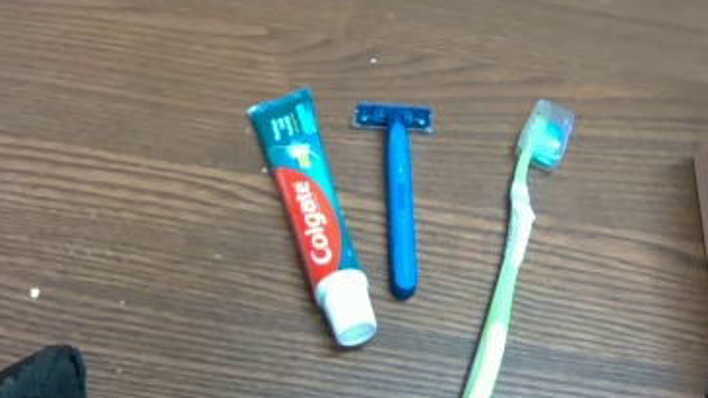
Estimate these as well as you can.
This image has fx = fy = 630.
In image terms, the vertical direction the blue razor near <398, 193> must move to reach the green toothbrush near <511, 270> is down.
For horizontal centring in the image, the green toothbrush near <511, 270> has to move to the left.
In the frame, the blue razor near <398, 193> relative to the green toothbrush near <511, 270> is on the left.
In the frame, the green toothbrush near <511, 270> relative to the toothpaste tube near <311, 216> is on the right.
